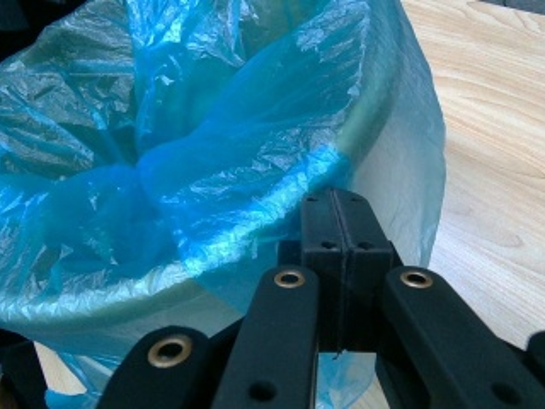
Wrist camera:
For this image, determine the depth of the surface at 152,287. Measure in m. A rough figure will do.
0.09 m
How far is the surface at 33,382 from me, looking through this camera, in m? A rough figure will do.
0.35 m
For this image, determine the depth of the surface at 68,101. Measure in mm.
224 mm
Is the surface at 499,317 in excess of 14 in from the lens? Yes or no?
no
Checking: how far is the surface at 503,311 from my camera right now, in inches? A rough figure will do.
10 in
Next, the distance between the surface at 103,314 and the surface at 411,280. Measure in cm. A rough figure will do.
7 cm
